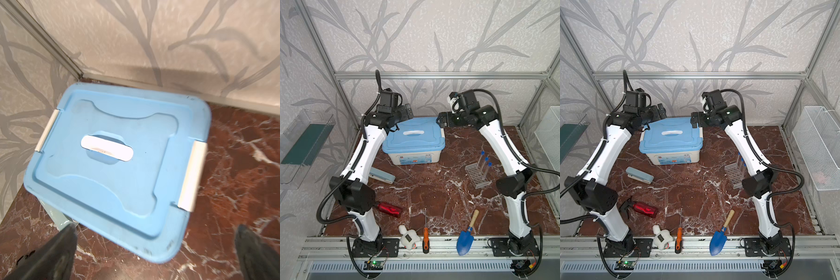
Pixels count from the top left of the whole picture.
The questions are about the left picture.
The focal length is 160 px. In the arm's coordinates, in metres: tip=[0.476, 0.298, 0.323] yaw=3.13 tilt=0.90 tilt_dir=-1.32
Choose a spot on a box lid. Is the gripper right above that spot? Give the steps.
Box lid: pixel (120, 155)
Going straight down, the gripper lands at: (182, 219)
Gap right in the picture ≈ -0.098 m
Gap up in the picture ≈ 0.093 m
Picture right, in the arm's axes = (cos(yaw), sin(yaw)) = (cos(3.13), sin(3.13)) = (-1.000, 0.012)
Picture up, in the arm's axes = (-sin(yaw), cos(yaw)) = (-0.012, -1.000)
Move = gap right * picture right + gap up * picture up = -0.098 * (-1.000, 0.012) + 0.093 * (-0.012, -1.000) = (0.097, -0.094) m
Goal = tip + move = (0.476, 0.298) + (0.097, -0.094) = (0.573, 0.204) m
Distance to move = sqrt(0.097^2 + (-0.094)^2) = 0.135 m
Lined up (within 0.02 m)? 0.135 >= 0.02, so no
